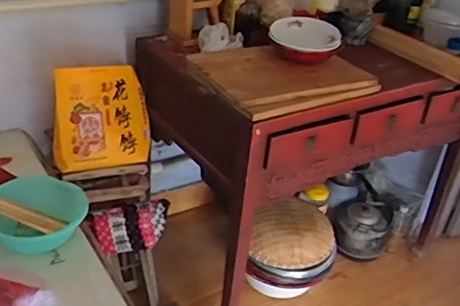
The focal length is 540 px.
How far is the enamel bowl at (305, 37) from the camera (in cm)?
162.1
